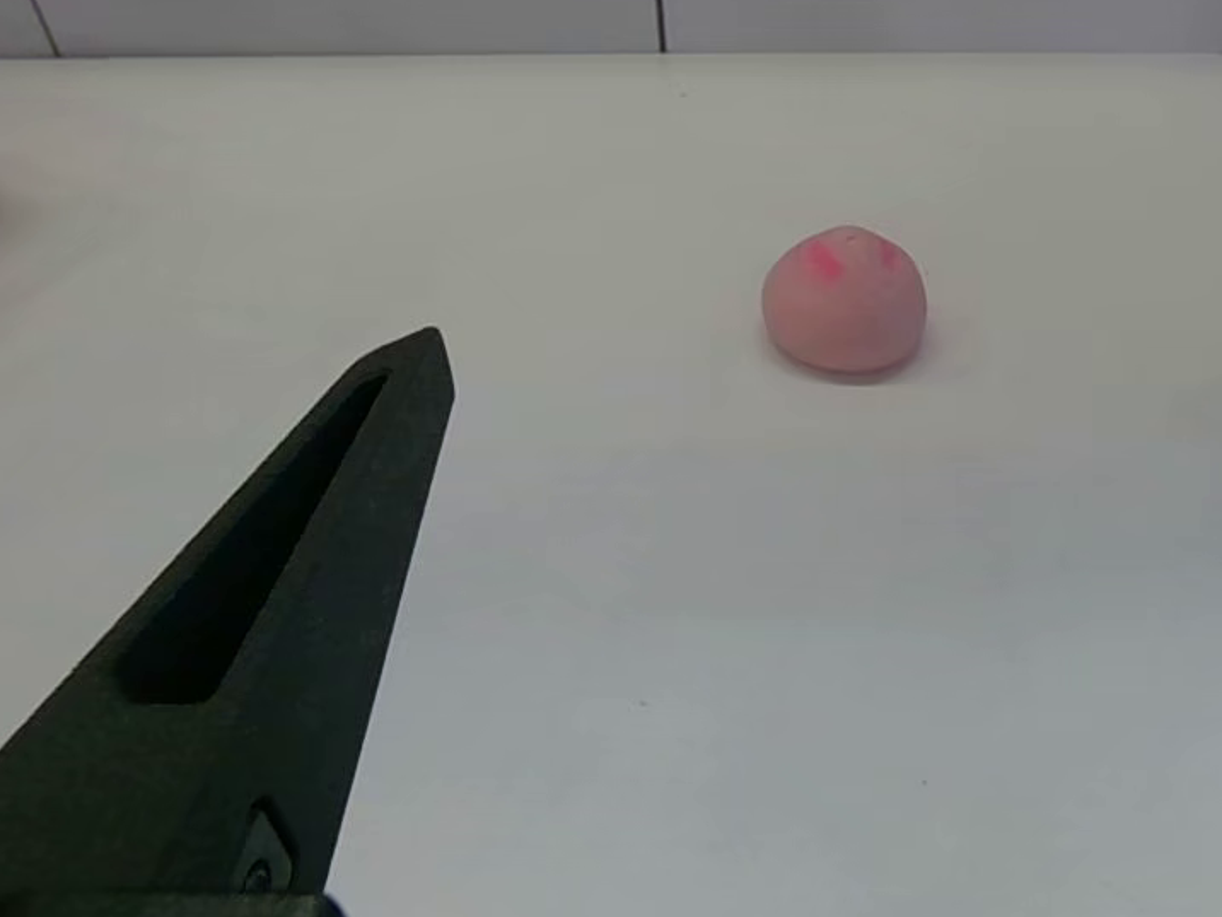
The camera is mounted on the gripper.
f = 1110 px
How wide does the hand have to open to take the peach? 63 mm.
